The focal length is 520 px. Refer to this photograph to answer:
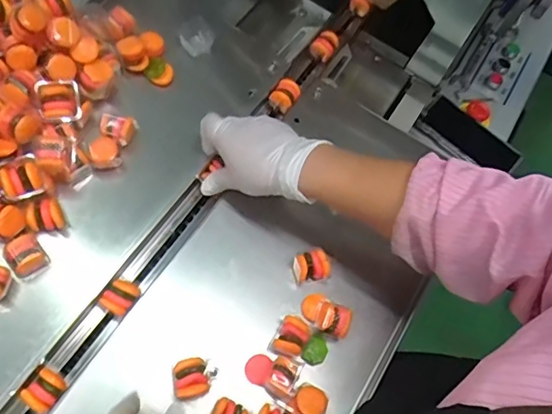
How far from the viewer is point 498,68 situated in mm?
942

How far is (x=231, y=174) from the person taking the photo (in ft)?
1.680

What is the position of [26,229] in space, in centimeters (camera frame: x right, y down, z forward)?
(-23.9, 2.2, 50.2)

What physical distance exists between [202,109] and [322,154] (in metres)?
0.230

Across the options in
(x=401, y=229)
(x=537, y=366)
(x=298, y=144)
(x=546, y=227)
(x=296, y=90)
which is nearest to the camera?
(x=537, y=366)

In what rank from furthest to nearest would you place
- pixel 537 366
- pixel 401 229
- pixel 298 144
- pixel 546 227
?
1. pixel 298 144
2. pixel 401 229
3. pixel 546 227
4. pixel 537 366

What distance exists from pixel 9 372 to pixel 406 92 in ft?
1.900

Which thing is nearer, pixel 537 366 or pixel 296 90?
pixel 537 366

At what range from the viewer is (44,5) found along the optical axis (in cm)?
57.1

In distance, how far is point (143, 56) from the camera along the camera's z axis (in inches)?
23.54

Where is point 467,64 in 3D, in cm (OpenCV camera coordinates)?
(33.7, -25.1, 92.3)

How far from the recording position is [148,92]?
2.048 feet

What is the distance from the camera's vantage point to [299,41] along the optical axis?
68.7 centimetres

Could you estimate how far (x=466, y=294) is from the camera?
451 mm

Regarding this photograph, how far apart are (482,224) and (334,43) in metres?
0.360

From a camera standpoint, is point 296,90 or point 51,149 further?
point 296,90

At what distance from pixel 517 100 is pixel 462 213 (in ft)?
2.141

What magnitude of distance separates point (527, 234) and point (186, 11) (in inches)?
18.68

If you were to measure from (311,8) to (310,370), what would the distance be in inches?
18.93

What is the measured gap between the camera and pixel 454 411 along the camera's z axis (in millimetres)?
270

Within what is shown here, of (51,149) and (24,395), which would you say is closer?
(24,395)

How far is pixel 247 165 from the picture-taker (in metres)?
0.490

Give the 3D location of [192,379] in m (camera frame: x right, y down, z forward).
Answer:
(-0.074, 0.152, 0.463)
